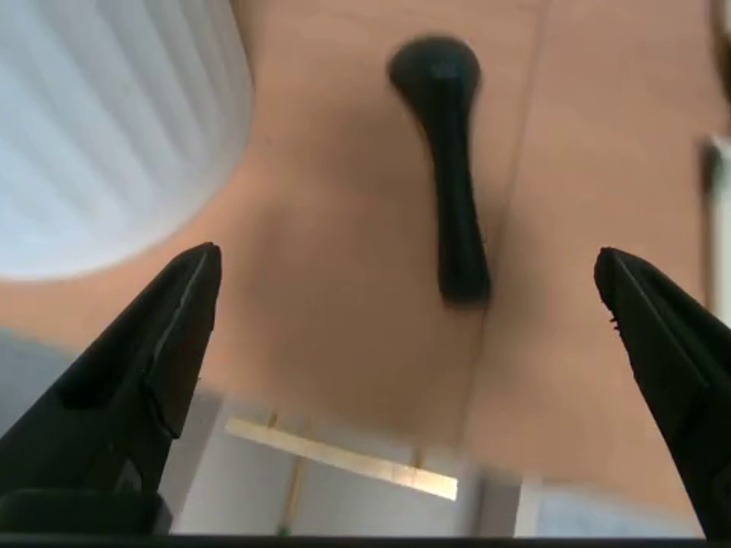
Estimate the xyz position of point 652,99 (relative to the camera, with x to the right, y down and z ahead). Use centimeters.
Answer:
(15.0, -9.1, 25.4)

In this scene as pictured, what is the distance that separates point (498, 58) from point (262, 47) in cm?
12.5

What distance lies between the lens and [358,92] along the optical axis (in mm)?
252

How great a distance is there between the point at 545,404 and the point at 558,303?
4.3 cm

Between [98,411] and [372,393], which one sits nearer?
[98,411]

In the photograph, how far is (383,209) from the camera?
22.6 cm

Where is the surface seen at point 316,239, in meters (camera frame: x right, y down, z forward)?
(-0.022, -0.015, 0.220)

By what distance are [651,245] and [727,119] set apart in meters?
0.093

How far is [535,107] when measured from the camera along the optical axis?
0.827ft

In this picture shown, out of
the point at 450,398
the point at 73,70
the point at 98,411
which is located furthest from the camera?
the point at 450,398

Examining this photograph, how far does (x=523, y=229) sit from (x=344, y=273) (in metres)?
0.083

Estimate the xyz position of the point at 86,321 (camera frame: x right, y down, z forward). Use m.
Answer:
(-0.115, 0.020, 0.206)

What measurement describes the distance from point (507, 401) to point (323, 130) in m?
0.150

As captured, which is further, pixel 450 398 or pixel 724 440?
pixel 450 398

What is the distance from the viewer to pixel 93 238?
19.6 centimetres

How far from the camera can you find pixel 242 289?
21.1 cm

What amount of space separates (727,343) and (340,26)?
0.801 feet

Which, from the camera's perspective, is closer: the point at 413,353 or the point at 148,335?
the point at 148,335

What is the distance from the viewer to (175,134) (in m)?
0.194

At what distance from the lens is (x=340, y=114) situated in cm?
24.6

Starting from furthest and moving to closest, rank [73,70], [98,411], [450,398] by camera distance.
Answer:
[450,398] > [73,70] > [98,411]

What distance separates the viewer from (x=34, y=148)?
15.1 centimetres

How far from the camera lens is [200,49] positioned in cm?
18.7
